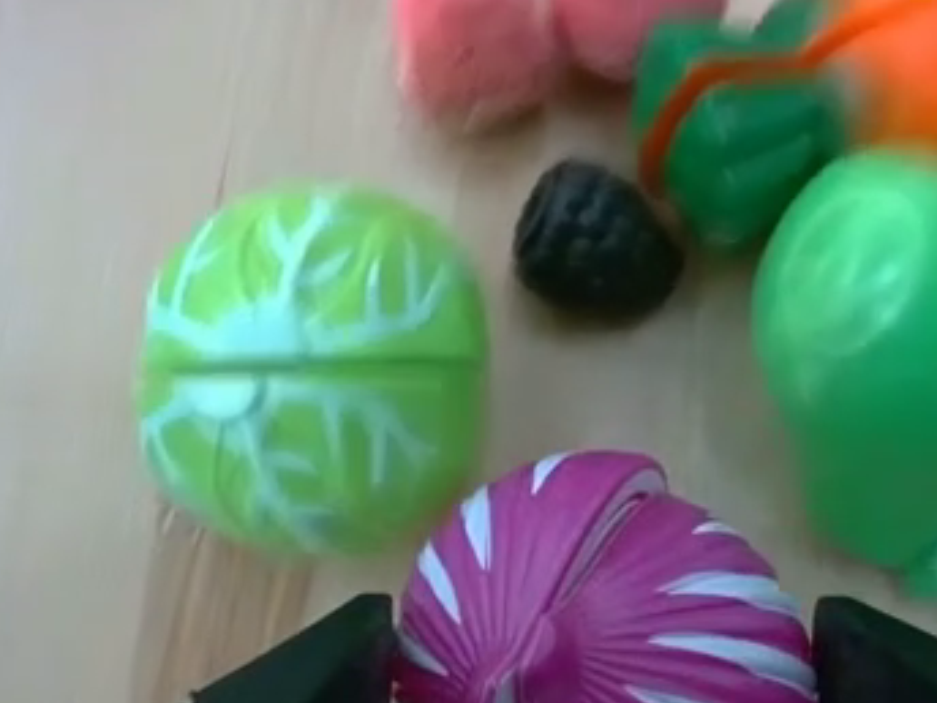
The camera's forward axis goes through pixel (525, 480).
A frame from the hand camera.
[request] Estimate where the light-green veined ball is relative to the camera in 3D, returning x, y, z in m with axes x right, y up, z forward.
[reply] -0.026, 0.013, 0.108
